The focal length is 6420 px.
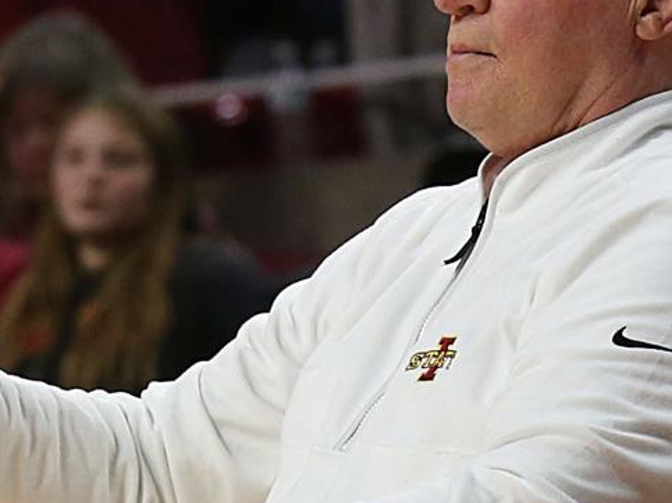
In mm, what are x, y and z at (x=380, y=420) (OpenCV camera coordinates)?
(42, 158, 6009)

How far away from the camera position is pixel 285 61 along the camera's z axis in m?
17.1

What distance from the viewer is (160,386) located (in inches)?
263

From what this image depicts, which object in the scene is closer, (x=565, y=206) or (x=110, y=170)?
(x=565, y=206)

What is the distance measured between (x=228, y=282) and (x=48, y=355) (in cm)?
41

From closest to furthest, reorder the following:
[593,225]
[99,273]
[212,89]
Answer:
1. [593,225]
2. [99,273]
3. [212,89]

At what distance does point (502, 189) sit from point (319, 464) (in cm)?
35

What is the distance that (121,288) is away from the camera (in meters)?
12.1

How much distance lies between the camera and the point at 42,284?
1245cm

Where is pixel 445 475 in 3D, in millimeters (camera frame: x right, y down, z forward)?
(99, 202, 5782)

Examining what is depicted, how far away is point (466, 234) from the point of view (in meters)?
6.32

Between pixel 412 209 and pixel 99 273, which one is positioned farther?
pixel 99 273

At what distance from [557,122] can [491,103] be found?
0.31 feet

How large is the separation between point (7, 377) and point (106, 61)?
7.41 m

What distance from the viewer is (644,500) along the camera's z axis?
5521mm

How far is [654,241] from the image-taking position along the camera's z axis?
5767 mm

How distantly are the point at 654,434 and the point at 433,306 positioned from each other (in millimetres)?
684

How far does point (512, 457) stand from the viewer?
547 centimetres

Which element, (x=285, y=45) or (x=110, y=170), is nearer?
(x=110, y=170)

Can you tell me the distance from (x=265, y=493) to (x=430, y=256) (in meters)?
0.34

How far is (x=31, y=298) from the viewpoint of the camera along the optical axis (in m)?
12.5

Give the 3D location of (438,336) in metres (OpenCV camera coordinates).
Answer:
(0.10, 0.08, 6.05)

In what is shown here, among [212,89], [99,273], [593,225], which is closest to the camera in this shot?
[593,225]
